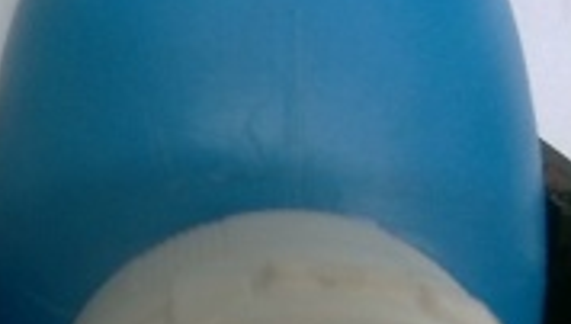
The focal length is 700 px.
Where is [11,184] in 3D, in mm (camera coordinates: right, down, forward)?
(-29, 3, 71)

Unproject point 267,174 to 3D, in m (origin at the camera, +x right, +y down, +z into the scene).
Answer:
(-0.002, 0.001, 0.069)

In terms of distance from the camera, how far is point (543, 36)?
16.11 inches

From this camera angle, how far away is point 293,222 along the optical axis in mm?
67

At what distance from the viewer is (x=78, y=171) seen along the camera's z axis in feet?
0.225

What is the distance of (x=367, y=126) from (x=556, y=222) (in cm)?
2.7

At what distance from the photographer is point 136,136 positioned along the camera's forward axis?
6.8cm

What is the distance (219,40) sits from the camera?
2.74 inches

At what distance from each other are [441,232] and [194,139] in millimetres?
26

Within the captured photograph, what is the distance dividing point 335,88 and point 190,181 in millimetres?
17

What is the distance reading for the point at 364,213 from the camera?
0.071 metres

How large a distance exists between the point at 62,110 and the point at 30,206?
1.1cm

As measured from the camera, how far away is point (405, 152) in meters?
0.073

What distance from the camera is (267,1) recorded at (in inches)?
2.80

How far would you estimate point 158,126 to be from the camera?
0.068 metres

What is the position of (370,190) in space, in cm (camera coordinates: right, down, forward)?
(0.8, 0.3, 7.1)
